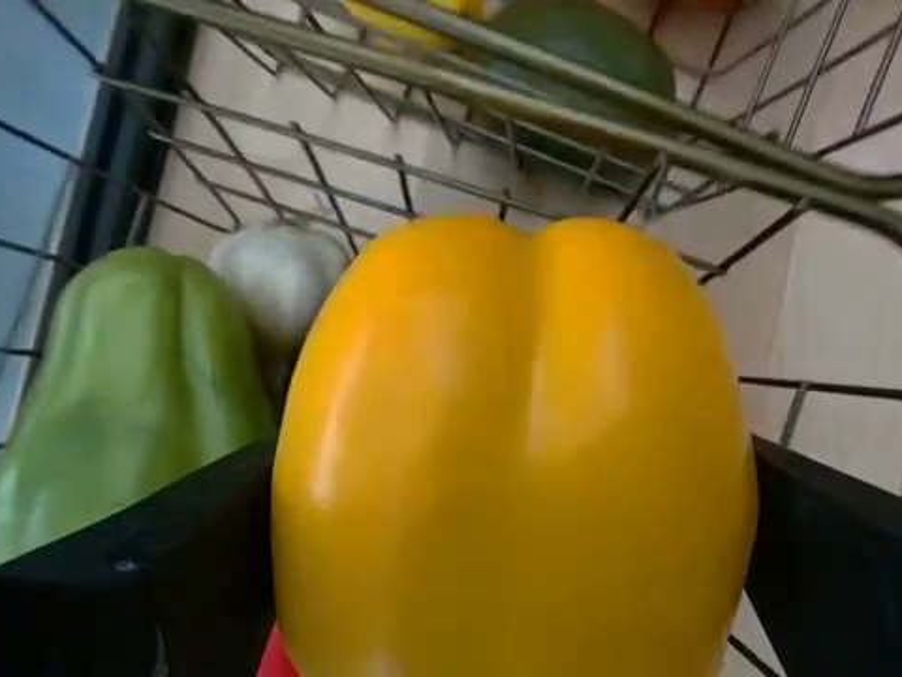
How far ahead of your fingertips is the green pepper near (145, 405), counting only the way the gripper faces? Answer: ~1.5 in
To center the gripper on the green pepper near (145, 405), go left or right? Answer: left
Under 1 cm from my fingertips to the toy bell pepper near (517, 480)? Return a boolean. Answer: false
